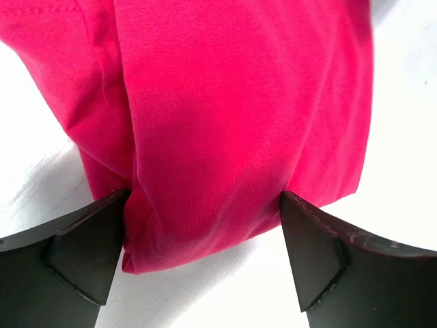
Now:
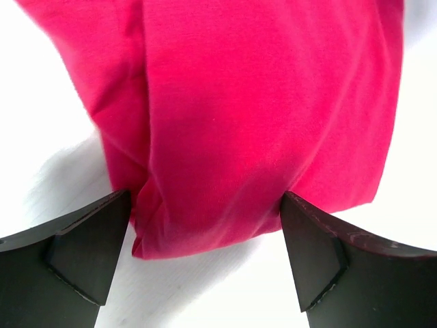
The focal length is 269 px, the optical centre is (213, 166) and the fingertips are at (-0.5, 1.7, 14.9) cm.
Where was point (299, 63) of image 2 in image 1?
[278, 61]
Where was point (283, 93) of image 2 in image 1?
[266, 92]
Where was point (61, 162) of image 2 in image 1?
[39, 173]
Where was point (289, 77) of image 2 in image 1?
[270, 76]
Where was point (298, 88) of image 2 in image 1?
[279, 86]
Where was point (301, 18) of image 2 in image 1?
[276, 16]
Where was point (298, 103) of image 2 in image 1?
[281, 101]
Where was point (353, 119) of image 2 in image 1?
[333, 113]
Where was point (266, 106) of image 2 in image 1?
[251, 106]
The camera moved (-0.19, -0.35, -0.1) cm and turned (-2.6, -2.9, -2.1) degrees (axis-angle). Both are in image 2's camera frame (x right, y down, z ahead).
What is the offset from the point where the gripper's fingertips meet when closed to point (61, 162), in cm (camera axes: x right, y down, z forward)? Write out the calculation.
Match in image 1: (39, 173)
Lens distortion: small
Corrected for the turn = (39, 173) rotated by (2.6, 2.9, 2.1) degrees = (58, 155)
Parallax in y = 155 - 162 = -7 px, too small to triangulate
Depth ≈ 14.4 cm
Right of the camera = (x - centre x) · depth / focal length = (61 - 213) · 14.4 / 269 = -8.1 cm
Down from the camera = (y - centre y) · depth / focal length = (162 - 166) · 14.4 / 269 = -0.2 cm
From the fingertips = (right, down, depth) - fingertips = (-8.1, -0.2, 14.4) - (-0.5, 1.7, 14.9) = (-7.6, -1.9, -0.5) cm
Would the fingertips close on that exact spot? no
